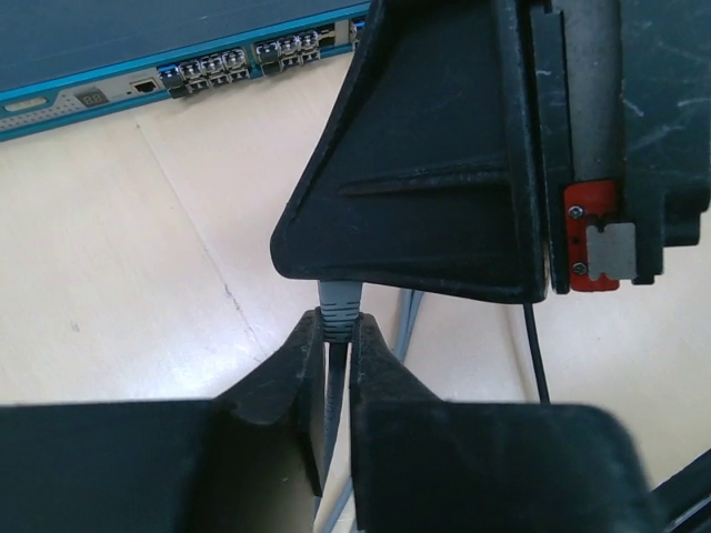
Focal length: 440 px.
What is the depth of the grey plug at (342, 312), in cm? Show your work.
Real span ≈ 1.2 cm
Edges: (321, 312), (359, 312)
Span in pixels = 359 - 321 = 38 px
Depth = focal length · real span / span in pixels = 440 · 1.2 / 38 = 13.9 cm
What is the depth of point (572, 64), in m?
0.067
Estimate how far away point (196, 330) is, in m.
0.288
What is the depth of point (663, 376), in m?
0.299
